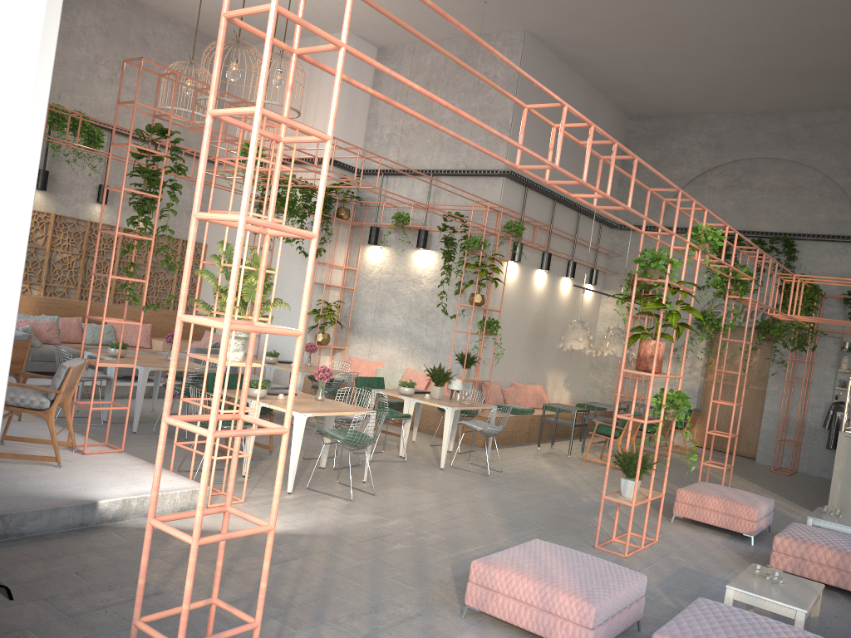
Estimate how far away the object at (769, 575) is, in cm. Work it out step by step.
Edge pixels: (754, 568), (784, 579)
Actual size ~ 23.2 cm
Apparent size = sqrt((784 - 754)**2 + (579 - 568)**2) = 32 px
Focal length ~ 740 px
Distance from the camera = focal length * actual size / apparent size = 740 * 23.2 / 32 = 536.5 cm
